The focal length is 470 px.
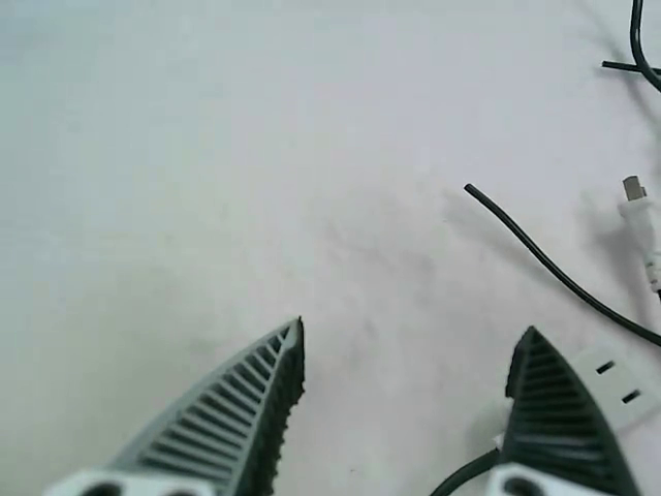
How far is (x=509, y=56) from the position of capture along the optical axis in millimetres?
292

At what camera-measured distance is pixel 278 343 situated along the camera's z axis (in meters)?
0.114

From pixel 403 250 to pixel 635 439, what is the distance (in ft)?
0.390

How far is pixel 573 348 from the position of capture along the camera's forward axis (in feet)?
0.636

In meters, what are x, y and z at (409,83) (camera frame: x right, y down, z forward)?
(0.049, -0.103, 0.293)

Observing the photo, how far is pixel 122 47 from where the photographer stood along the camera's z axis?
13.99 inches

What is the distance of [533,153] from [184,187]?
19.6 centimetres

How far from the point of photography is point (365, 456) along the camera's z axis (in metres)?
0.184

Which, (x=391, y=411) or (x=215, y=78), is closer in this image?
(x=391, y=411)

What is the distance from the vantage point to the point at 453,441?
18.2cm

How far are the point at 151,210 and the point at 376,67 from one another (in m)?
0.168

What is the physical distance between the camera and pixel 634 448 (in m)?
0.172

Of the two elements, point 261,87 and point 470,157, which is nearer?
point 470,157

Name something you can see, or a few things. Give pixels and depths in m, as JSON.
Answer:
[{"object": "table", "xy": [208, 155], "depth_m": 0.285}]

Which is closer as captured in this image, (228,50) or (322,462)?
(322,462)

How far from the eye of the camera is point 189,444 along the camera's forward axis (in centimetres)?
8.3

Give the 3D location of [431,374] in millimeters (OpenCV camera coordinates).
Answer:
(42, 53, 197)

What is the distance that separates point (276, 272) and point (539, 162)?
149 millimetres
